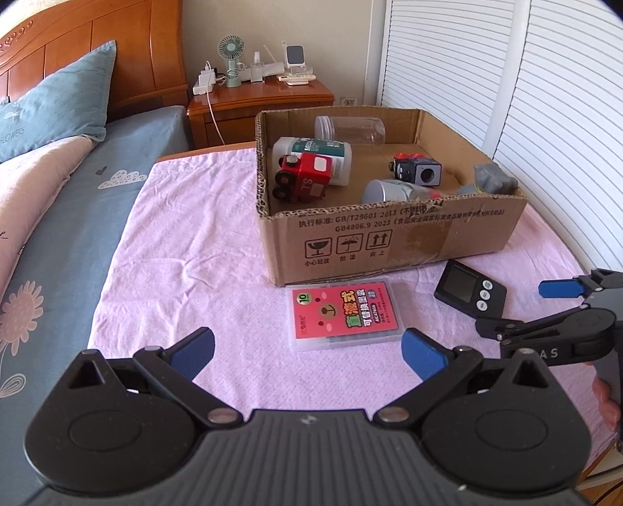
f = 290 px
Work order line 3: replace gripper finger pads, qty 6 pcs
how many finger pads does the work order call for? 6 pcs
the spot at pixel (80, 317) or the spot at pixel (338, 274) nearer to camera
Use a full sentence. Between the spot at pixel (80, 317) and the spot at pixel (338, 274), the lens is nearest to the spot at pixel (338, 274).
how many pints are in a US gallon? 8 pints
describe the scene A bedroom with a table covered in pink cloth, holding an open cardboard box of jars and small toys, with a flat red-labelled case and a black device nearby. A bed with blue bedding is on the left, and a wooden nightstand with a fan and electronics is behind. Black gripper parts with blue pads show in the foreground and at the right.
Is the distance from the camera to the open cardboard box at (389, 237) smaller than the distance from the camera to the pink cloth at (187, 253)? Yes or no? Yes
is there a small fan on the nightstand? Yes, a small green one.
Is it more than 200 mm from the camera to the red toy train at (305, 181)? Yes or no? Yes
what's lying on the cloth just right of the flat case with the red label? It's a small black handheld device with a screen and light-coloured buttons.
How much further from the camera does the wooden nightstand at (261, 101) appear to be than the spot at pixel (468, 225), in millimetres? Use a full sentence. Along the optical axis, the wooden nightstand at (261, 101) is offset behind the spot at pixel (468, 225) by 567 mm.
